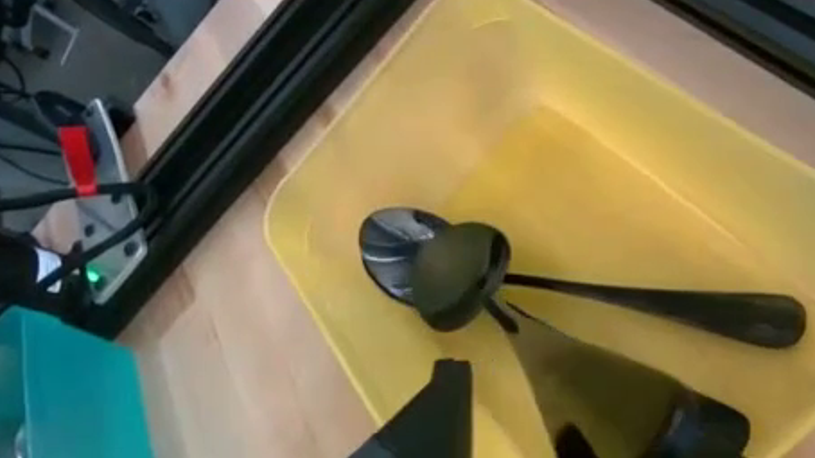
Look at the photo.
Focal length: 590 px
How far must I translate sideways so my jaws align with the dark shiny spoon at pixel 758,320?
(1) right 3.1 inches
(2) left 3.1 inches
1
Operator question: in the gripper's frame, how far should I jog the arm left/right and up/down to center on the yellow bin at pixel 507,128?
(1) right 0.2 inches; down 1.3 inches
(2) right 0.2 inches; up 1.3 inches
2
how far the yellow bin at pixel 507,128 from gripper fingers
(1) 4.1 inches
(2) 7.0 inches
2
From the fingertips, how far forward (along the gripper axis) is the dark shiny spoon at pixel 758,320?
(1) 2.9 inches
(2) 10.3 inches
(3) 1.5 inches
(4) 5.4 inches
1
